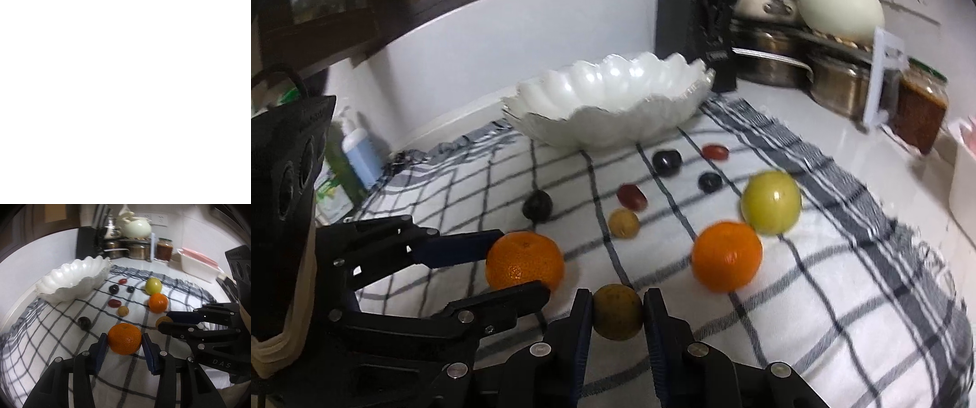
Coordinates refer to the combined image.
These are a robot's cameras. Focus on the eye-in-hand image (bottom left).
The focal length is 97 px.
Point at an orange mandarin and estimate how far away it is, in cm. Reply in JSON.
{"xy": [124, 338], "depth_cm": 10.7}
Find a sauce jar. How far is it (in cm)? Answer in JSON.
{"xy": [165, 249], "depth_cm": 43.4}
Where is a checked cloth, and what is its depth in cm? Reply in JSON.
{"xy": [47, 337], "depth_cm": 16.6}
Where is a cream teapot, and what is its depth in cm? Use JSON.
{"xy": [136, 228], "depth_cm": 34.6}
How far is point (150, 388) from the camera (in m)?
0.104
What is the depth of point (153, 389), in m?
0.102
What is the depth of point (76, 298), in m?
0.250
